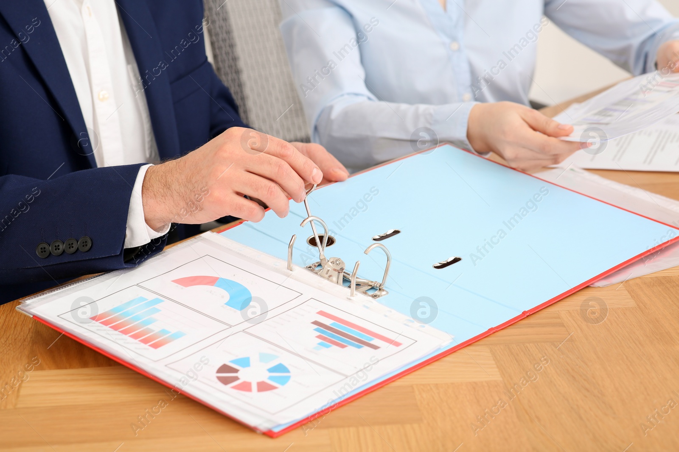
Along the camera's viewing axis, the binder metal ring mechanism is 767 mm out.
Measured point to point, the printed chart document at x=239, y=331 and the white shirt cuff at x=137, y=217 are 168 mm apart.
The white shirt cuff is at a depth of 782 mm.
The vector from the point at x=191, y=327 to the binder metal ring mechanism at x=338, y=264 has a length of 147 mm.
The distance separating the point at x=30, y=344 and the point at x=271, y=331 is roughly 205 mm.
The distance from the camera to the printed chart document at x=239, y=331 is 687 mm.
